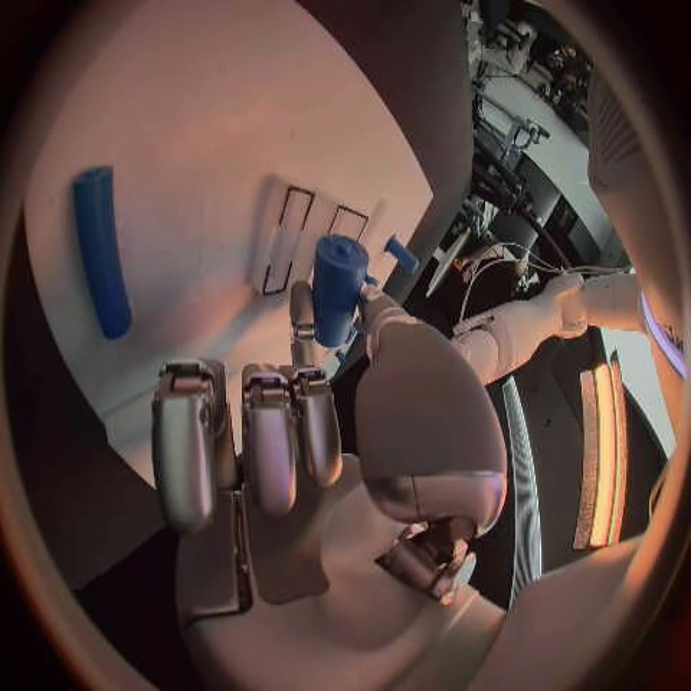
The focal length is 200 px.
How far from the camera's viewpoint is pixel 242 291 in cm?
11.0

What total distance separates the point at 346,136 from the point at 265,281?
8.7cm

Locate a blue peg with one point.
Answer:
(334, 285)

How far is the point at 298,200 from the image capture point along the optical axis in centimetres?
8.8

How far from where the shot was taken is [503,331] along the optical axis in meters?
0.292

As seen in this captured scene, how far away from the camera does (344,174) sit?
112mm

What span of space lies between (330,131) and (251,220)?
60 millimetres

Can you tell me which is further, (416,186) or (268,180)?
(416,186)

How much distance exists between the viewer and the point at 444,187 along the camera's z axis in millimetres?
269

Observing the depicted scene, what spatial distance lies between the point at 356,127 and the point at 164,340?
0.495 feet

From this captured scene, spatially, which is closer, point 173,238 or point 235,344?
point 173,238

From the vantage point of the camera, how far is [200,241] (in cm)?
7.2

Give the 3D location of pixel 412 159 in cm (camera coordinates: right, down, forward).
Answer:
(7.2, -14.8, 15.2)

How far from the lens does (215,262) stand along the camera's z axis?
85mm

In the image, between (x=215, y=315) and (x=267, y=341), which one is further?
(x=267, y=341)

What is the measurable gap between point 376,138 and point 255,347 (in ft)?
0.527

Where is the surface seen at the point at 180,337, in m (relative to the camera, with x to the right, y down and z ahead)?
(-0.091, -0.003, 0.089)

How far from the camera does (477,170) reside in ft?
1.213
